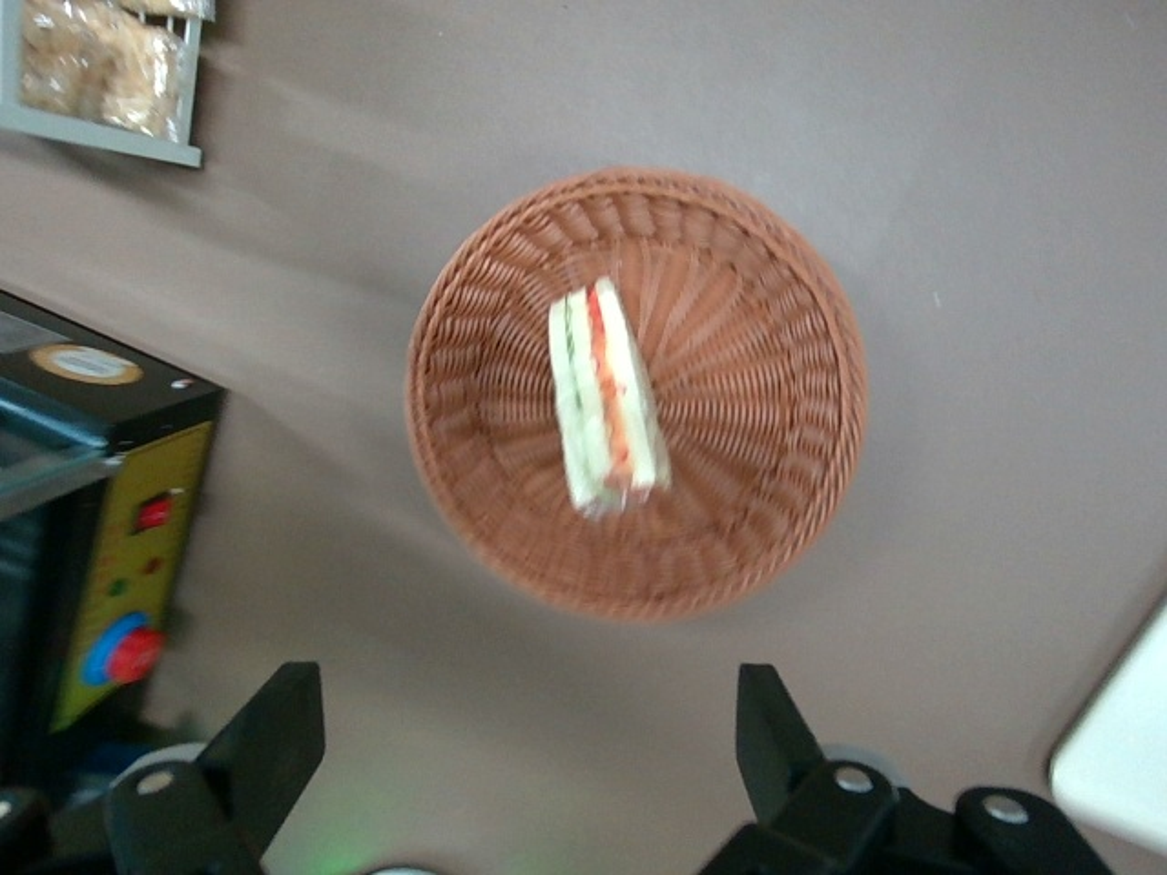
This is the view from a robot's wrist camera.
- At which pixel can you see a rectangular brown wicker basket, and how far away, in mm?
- I can't answer that: there isn't a rectangular brown wicker basket in the photo.
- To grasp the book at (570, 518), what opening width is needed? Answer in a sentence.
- I can't answer that: there isn't a book in the photo.
